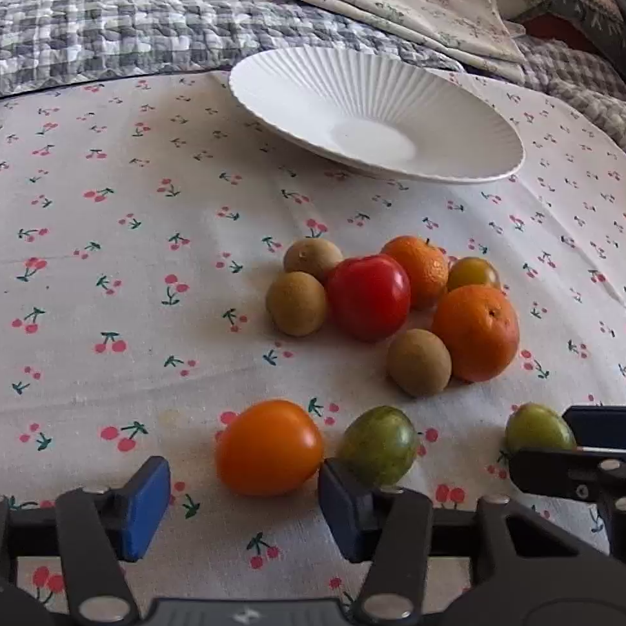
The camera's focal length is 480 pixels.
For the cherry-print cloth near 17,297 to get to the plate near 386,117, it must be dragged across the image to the right.
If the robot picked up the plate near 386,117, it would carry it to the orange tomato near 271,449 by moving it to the left in the frame.
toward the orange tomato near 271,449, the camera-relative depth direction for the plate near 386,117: closer
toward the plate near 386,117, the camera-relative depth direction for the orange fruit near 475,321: farther
